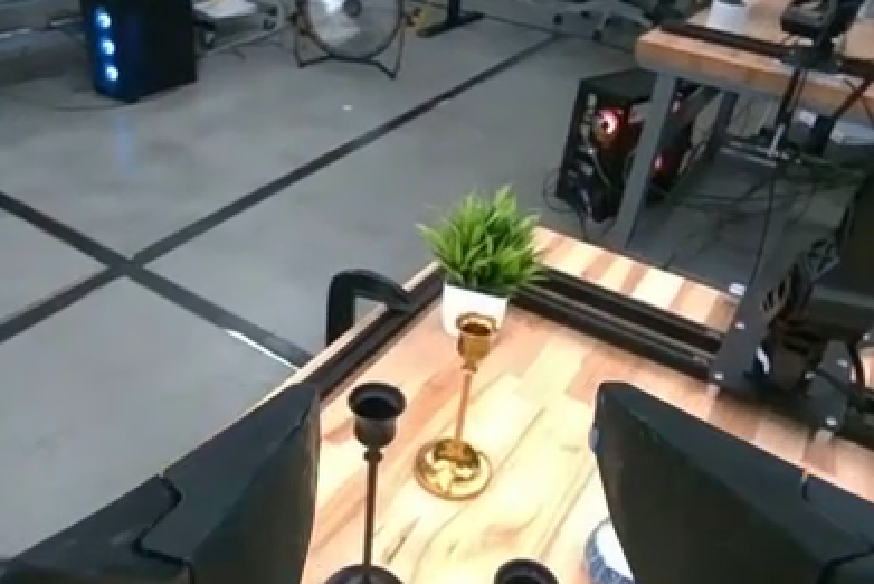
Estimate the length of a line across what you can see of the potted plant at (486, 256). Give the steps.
Physical span ≈ 14.2 cm
Endpoints: (472, 193), (502, 322)
Span in the image = √((502 − 472)² + (322 − 193)²) = 132 px
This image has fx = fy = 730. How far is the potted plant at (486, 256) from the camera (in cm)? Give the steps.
Distance from the camera = focal length × physical span ÷ span in the image = 730 × 14.2 ÷ 132 = 78.5 cm
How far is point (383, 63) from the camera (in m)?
4.624
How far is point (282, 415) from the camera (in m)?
0.093
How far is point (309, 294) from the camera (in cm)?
244.5
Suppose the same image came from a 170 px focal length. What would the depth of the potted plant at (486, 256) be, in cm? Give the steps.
Distance from the camera = focal length × physical span ÷ span in the image = 170 × 14.2 ÷ 132 = 18.3 cm
